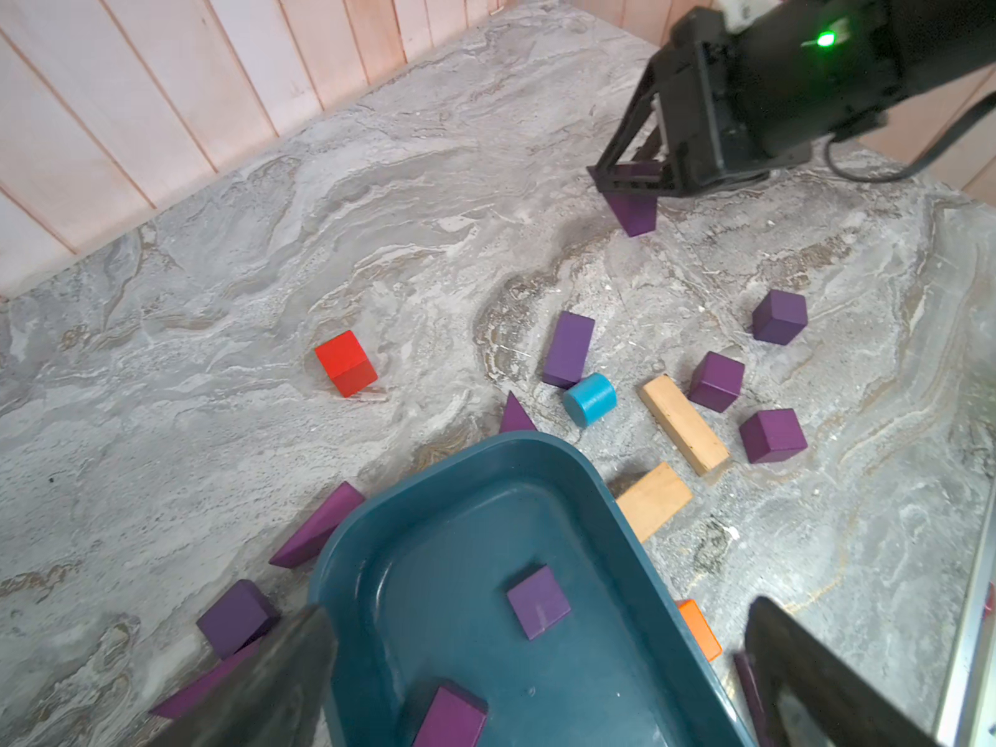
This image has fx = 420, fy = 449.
### what's the side-to-side gap from the fingers to the purple brick at (576, 328)
Report lengths in centimeters. A rough figure will do.
right 3 cm

### what's the side-to-side gap from the fingers to the purple cube at (717, 380)
Report lengths in centimeters. A rough figure will do.
right 13 cm

### tcp to the purple cube at (717, 380) along the approach axis, how far
Report lengths in centimeters. A rough figure will do.
approximately 22 cm

